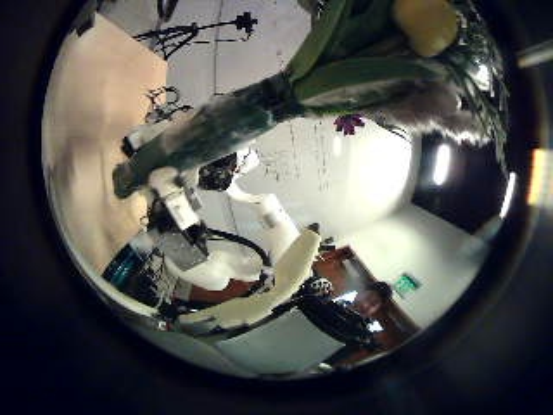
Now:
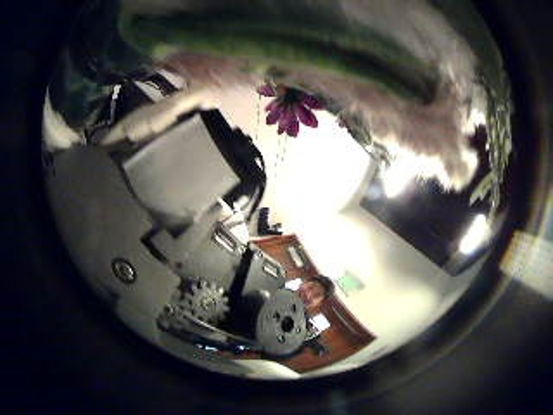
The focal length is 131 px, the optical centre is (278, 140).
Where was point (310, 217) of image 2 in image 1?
[362, 225]
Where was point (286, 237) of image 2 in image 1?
[339, 250]
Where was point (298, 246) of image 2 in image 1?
[352, 257]
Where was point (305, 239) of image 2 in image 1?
[358, 248]
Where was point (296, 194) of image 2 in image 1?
[344, 204]
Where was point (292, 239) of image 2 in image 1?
[346, 251]
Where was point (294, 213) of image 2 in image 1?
[347, 224]
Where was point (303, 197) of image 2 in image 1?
[352, 206]
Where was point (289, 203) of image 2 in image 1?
[338, 214]
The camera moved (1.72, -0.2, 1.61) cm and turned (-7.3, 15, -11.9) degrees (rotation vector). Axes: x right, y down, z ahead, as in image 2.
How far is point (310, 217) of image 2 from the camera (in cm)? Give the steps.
Same point in image 1: (362, 225)
Lens distortion: too large to triangulate
Estimated depth ≈ 153.4 cm
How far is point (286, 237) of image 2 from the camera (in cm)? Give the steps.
Same point in image 1: (339, 250)
Lens distortion: too large to triangulate
Estimated depth ≈ 134.2 cm
